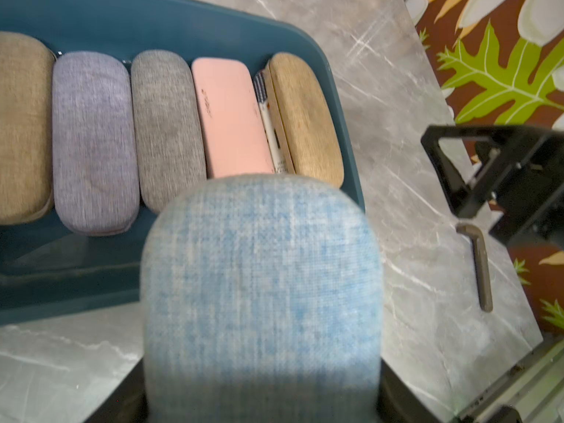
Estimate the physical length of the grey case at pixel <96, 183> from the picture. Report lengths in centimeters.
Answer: 15.9
